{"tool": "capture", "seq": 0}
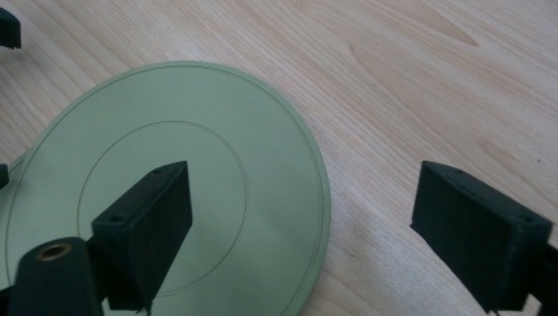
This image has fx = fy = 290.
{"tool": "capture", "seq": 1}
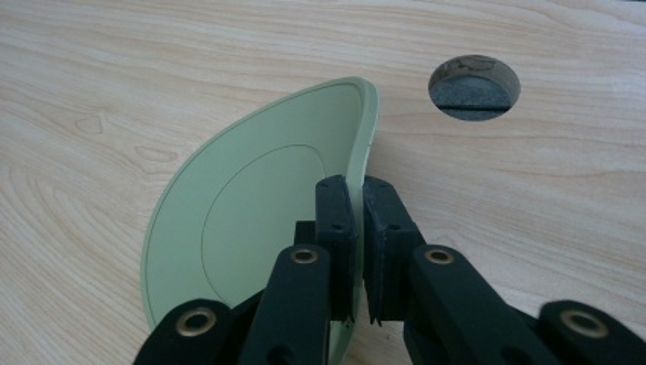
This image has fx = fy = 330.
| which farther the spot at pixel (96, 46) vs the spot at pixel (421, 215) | spot at pixel (96, 46) |
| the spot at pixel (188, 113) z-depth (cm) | 23.1 |
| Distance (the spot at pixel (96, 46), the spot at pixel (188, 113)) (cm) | 14.3 |
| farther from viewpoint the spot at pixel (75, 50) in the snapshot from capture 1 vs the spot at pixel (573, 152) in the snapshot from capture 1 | spot at pixel (75, 50) in the snapshot from capture 1 |
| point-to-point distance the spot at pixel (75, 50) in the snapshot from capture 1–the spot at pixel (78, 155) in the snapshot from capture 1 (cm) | 12.5 |
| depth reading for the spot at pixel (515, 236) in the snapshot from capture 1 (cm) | 15.2 |
